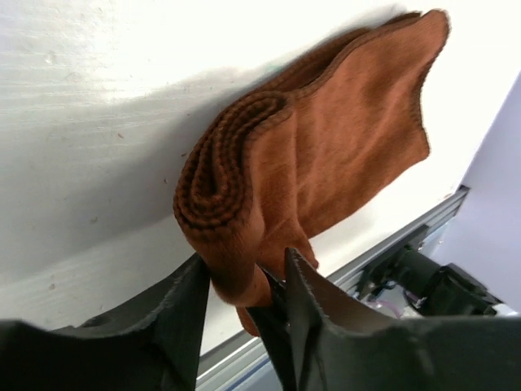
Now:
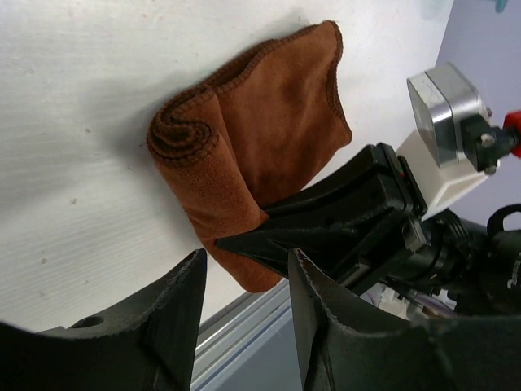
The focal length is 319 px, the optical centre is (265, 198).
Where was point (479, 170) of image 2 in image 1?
moved
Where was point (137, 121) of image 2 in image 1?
[182, 126]
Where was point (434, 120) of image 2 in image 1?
out of view
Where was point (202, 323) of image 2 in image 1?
[223, 340]
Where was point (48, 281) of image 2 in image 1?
[57, 308]
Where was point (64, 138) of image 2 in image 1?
[89, 146]
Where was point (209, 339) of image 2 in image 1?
[229, 355]
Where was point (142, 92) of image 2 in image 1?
[193, 89]
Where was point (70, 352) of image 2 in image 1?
on the gripper
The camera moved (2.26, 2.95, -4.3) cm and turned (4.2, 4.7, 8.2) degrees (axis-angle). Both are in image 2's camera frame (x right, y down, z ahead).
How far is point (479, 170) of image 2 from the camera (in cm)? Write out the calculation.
Match in image 1: it moved, so can't triangulate
Depth ≈ 15.6 cm
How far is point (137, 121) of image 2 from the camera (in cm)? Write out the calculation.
Match in image 1: (182, 126)
Lens distortion: small
Corrected for the turn = (182, 126) rotated by (-4.2, -4.7, -8.2) degrees = (147, 163)
Disparity in y = 163 - 121 = 42 px
Pixels from centre = 163 - 198 = -35 px
Depth = (focal length * move down - pixels from centre * move ahead) / disparity = (319 * 2.95 - (-35) * (-4.3)) / 42 = (941.05 - 150.5) / 42 = 790.55 / 42 = 18.8 cm
